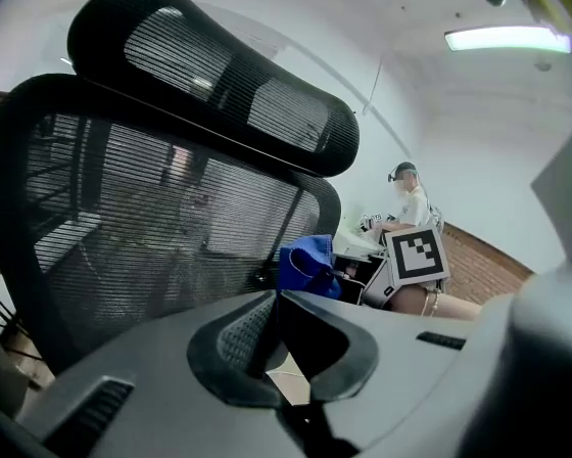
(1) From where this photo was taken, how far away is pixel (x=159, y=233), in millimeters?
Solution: 143 mm
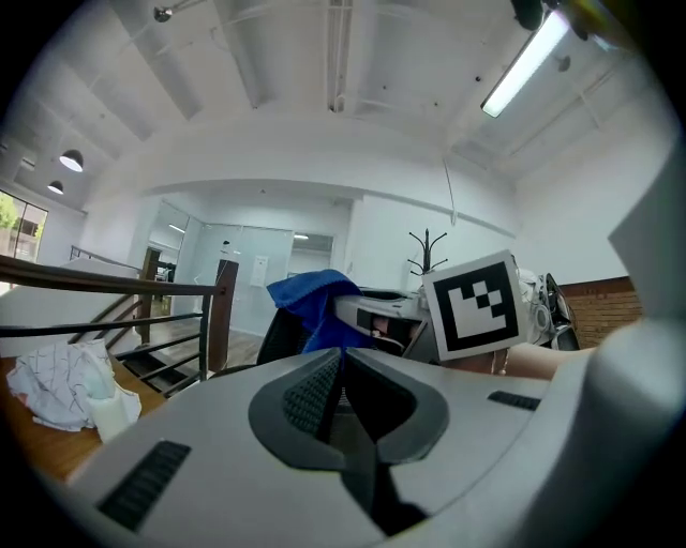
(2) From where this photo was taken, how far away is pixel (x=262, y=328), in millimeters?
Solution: 3099 mm
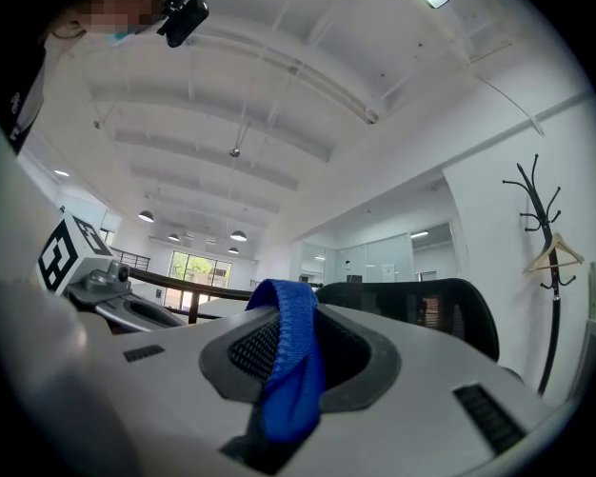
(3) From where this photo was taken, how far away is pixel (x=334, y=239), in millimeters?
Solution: 4638 mm
